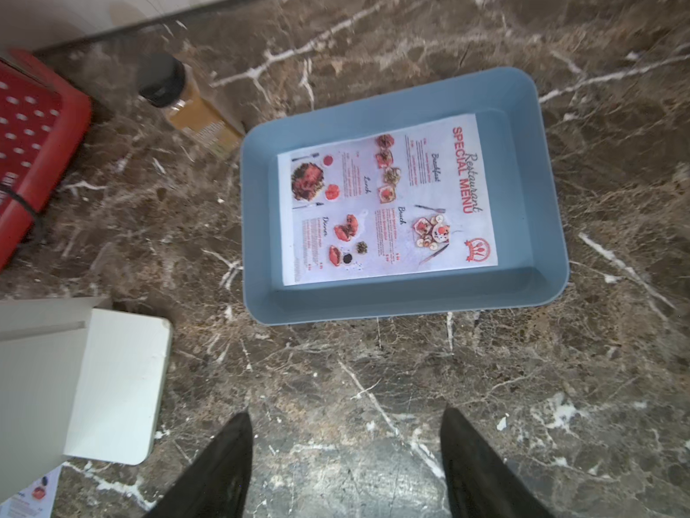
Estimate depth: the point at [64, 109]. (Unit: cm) 36.8 cm.
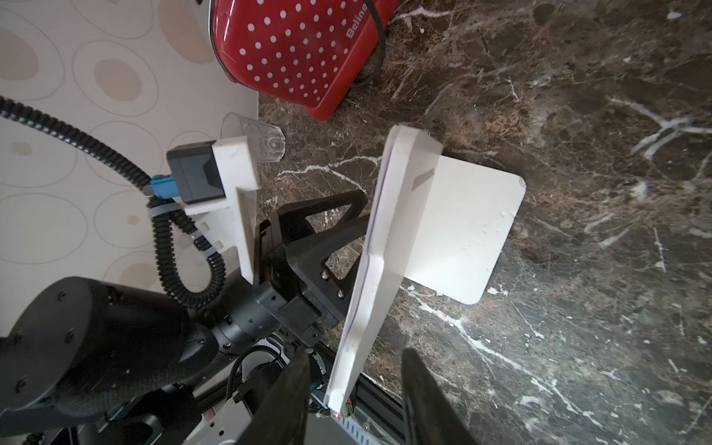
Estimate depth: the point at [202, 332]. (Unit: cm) 17.2 cm.
